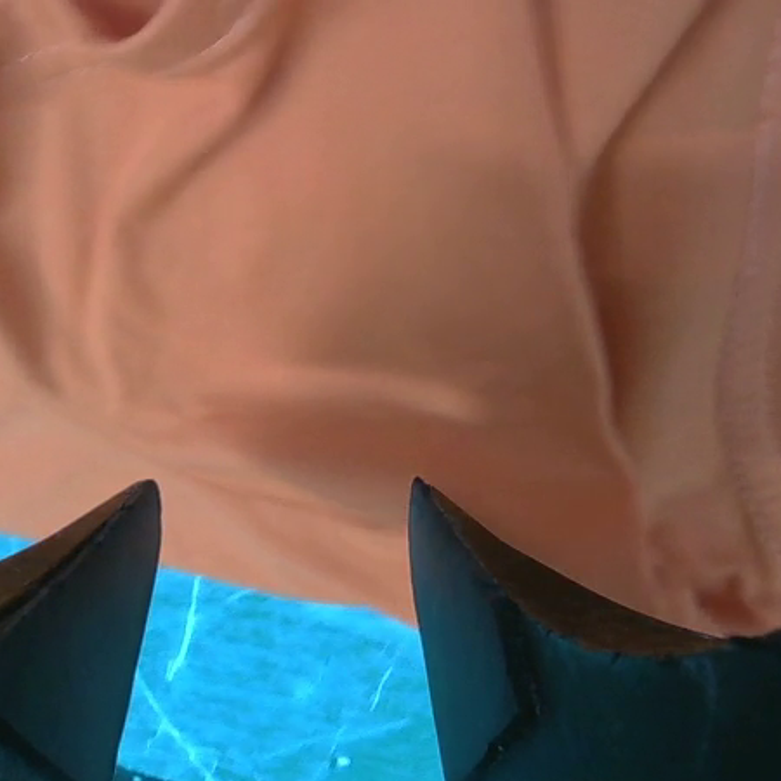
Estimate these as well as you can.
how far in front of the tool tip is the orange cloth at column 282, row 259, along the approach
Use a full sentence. Measured along the approach axis, the fingertips are short of the orange cloth at column 282, row 259 by 48mm.
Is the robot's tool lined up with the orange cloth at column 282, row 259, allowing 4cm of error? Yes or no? Yes
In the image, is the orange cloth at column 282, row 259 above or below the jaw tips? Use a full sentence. In the image, the orange cloth at column 282, row 259 is above the jaw tips.
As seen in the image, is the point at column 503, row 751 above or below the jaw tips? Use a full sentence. The point at column 503, row 751 appears below the jaw tips in the image.
